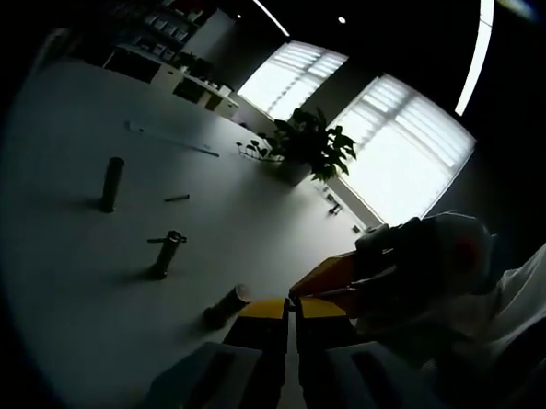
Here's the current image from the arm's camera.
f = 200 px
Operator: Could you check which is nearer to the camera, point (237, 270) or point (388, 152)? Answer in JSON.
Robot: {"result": "point (237, 270)"}
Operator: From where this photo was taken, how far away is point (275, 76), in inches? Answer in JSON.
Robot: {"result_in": 126.2}
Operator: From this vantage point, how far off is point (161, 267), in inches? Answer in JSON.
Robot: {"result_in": 6.5}
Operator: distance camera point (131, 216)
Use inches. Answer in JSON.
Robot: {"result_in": 7.8}
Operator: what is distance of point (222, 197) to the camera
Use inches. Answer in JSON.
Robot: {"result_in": 15.4}
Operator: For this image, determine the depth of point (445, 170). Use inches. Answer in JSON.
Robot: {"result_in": 64.3}
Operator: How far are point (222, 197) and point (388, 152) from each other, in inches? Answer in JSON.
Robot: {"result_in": 92.7}
